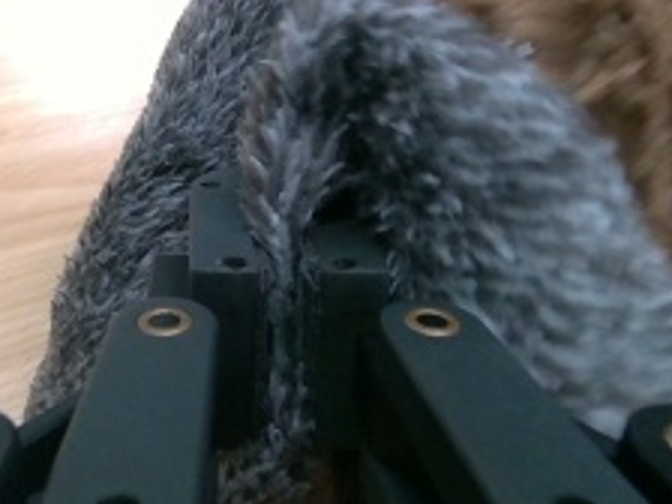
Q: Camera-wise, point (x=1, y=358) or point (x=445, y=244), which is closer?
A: point (x=445, y=244)
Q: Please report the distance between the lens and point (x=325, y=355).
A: about 89 mm
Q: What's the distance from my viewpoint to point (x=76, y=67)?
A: about 226 mm
